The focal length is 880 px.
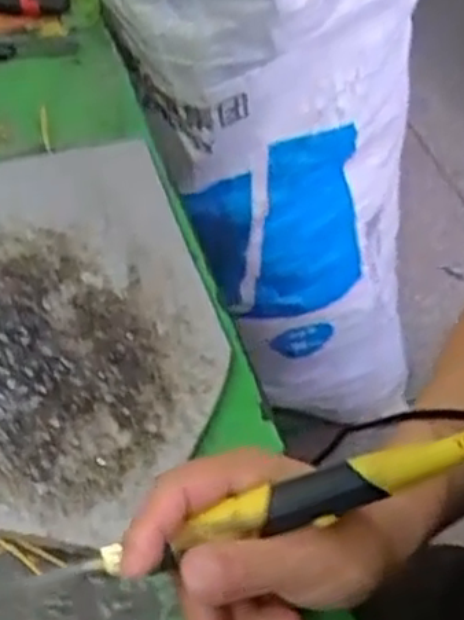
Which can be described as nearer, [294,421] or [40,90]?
[40,90]

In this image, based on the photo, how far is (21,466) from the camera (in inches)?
16.53

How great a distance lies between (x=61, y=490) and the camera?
41.2 centimetres

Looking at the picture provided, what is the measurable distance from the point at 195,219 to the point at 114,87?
0.614 feet

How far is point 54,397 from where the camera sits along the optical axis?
44.4 centimetres

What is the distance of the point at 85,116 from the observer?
0.65 meters

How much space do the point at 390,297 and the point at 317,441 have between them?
9.96 inches

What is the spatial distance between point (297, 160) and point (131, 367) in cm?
40.1

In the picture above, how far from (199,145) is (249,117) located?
0.05m

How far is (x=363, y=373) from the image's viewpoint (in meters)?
1.22

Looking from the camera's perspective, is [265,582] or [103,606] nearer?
[265,582]

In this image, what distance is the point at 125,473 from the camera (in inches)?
16.48

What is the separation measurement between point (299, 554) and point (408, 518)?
0.175 feet

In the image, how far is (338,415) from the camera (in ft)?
4.15

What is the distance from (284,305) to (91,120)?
1.338 ft

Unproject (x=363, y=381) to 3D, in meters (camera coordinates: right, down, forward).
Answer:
(0.182, 0.100, 1.235)

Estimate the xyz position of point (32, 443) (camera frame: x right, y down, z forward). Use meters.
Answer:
(-0.098, 0.066, 0.429)

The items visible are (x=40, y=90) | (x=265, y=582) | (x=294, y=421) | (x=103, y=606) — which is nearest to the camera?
(x=265, y=582)

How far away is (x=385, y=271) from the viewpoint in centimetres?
106.3

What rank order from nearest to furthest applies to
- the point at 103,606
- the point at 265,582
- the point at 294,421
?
the point at 265,582, the point at 103,606, the point at 294,421

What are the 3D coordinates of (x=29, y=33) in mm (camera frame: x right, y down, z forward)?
(-151, -205, 662)

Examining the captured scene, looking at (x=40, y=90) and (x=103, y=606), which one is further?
(x=40, y=90)

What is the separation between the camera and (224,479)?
335 millimetres
